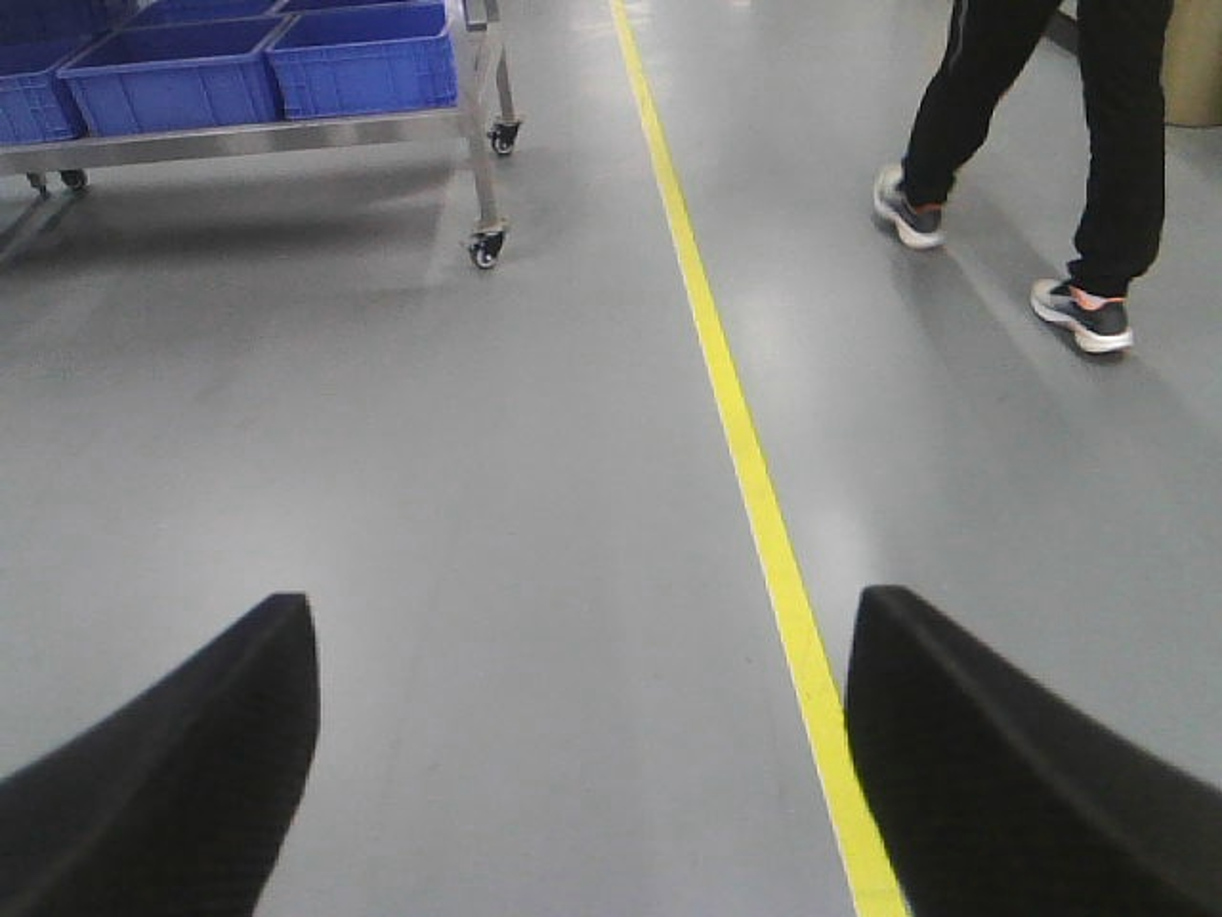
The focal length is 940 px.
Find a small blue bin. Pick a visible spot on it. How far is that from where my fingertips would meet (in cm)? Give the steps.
Where the fingertips would meet: pixel (589, 652), depth ≈ 12.0 cm
Small blue bin: pixel (367, 58), depth ≈ 212.5 cm
Ahead = object depth - fingertip depth = 212.5 - 12.0 = 200.5 cm
Right of the fingertips ≈ -49.2 cm
Down from the fingertips ≈ -83.3 cm
Total distance = √(ahead² + right² + down²) = √(200.5² + (-49.2)² + (-83.3)²) = 222.6 cm
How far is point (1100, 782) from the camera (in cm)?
7.6
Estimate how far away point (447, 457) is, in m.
1.756
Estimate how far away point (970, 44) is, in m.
2.010
